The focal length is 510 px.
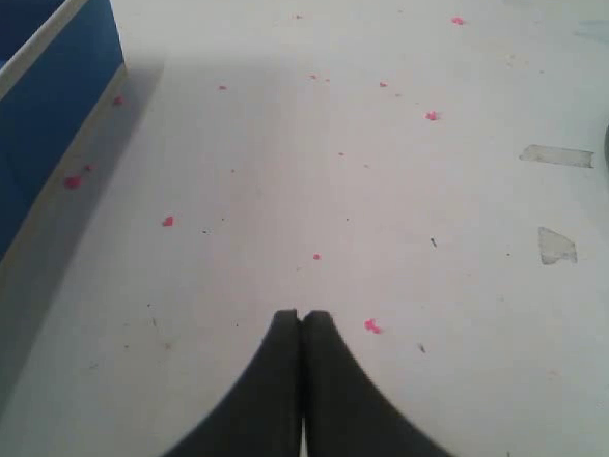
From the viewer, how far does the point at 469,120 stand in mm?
407

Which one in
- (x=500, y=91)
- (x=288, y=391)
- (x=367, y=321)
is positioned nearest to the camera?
(x=288, y=391)

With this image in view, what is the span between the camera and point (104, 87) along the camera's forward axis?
1.325ft

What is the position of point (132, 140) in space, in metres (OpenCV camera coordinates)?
(-0.128, -0.065, 0.376)

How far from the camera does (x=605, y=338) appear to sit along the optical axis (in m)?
0.272

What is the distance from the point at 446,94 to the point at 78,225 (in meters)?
0.306

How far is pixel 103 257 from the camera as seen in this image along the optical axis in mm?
298

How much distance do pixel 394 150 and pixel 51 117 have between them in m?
0.236

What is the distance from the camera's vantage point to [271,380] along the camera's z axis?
0.281ft

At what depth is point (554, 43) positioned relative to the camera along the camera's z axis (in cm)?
50.2

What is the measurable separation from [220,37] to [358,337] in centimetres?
34.9

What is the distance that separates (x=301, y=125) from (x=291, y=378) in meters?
0.327

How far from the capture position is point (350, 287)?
0.948 ft

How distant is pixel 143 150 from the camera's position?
0.368 m

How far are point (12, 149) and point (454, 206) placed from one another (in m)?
0.270

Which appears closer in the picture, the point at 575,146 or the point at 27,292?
the point at 27,292

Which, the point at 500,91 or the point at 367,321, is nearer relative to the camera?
the point at 367,321

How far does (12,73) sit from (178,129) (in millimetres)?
125

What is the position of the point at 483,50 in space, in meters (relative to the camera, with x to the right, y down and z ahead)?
(0.171, -0.170, 0.488)

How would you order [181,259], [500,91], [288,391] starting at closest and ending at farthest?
[288,391], [181,259], [500,91]

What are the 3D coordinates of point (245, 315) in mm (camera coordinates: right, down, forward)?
(-32, 47, 274)

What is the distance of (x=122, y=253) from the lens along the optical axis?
0.301 metres

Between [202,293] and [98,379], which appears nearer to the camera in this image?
[98,379]
